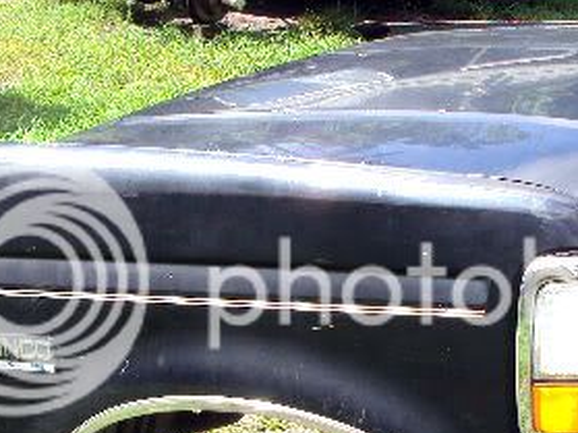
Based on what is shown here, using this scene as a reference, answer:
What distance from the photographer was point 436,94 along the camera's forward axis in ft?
9.15

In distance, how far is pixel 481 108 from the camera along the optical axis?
2601 mm

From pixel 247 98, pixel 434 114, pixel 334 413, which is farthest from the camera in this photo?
pixel 247 98

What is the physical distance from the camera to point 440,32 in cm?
390

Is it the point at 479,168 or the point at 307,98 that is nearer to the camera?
the point at 479,168

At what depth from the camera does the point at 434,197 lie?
6.86 ft

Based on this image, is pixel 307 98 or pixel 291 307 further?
pixel 307 98

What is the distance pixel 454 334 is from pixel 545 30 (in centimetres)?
182

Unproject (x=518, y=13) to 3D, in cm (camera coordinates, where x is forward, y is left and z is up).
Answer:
(1065, -192, 169)

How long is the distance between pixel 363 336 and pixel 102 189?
0.55 m

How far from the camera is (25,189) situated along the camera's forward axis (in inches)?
93.1

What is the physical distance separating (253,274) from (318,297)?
124 millimetres

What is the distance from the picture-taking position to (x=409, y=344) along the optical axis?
2.11 m

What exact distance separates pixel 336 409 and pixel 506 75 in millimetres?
1104

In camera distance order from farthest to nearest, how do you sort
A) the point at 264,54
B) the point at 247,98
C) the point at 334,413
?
1. the point at 264,54
2. the point at 247,98
3. the point at 334,413

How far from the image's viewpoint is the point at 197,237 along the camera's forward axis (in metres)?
2.24

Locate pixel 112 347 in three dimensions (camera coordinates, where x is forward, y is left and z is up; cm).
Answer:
(234, 32, -24)

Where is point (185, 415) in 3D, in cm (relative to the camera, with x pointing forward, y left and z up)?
(264, 22, -41)

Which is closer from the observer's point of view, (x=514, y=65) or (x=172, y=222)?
(x=172, y=222)

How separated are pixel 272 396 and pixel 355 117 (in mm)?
675

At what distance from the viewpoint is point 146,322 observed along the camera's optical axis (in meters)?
2.30

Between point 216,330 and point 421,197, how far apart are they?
0.44 m

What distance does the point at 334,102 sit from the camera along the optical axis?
2.81 metres
